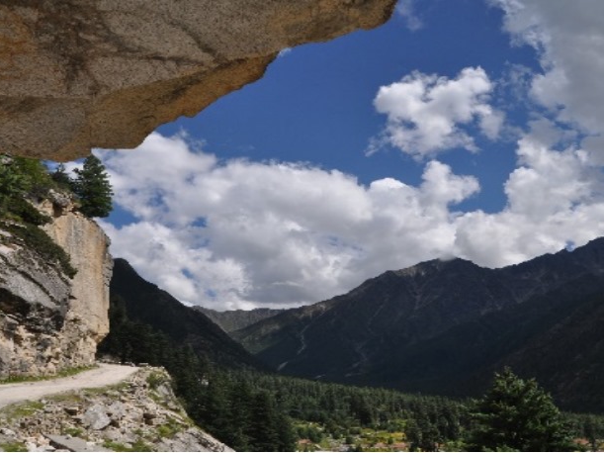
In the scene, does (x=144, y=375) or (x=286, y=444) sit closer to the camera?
(x=144, y=375)

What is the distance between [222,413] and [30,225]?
28.7 meters

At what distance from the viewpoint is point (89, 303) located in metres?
39.5

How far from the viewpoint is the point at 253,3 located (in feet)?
18.2

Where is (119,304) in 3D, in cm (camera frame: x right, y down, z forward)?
(-2474, 1047, 7754)

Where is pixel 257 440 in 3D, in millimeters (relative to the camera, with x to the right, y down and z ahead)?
(-4618, 21961, 59547)

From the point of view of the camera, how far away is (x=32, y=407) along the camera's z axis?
1777 cm

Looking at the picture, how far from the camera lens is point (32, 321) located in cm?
2837

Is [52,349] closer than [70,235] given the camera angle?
Yes

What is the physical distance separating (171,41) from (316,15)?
1551 millimetres

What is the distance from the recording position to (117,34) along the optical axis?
6.01m

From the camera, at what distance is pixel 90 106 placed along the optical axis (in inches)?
303

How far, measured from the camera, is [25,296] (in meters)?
27.7

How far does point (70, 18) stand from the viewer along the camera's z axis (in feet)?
19.1

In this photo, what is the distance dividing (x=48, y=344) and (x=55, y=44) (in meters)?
27.6

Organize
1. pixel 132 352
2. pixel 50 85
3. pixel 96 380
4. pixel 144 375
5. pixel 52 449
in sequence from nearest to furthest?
pixel 50 85 → pixel 52 449 → pixel 96 380 → pixel 144 375 → pixel 132 352

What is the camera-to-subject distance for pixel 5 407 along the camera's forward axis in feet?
56.7

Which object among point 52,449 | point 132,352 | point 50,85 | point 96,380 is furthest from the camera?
point 132,352

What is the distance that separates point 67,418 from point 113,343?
4620 cm

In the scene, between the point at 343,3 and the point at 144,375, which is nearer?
the point at 343,3

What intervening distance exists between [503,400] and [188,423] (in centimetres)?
1742

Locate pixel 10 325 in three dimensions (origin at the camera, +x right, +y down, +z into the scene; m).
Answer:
(-13.58, 4.62, 26.52)

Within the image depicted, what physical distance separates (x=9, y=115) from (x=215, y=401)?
4970 centimetres
